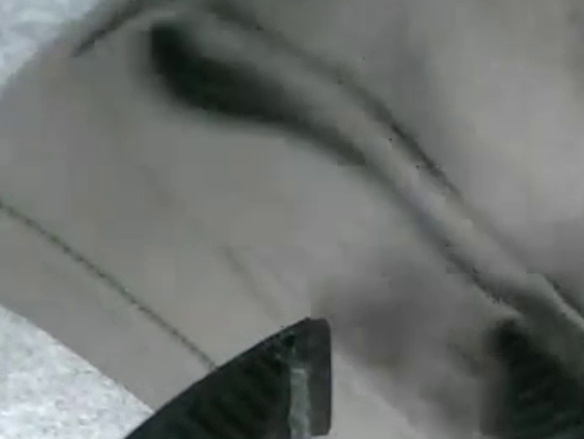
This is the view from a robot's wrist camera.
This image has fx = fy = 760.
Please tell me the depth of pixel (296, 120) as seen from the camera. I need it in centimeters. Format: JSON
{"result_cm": 11.0}

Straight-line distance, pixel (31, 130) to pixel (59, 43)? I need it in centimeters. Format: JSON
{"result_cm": 1.8}

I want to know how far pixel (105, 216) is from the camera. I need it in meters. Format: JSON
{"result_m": 0.135}

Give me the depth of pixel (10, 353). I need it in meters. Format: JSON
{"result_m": 0.165}

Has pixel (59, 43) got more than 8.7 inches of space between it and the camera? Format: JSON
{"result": false}

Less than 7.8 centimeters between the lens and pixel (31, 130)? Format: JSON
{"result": false}

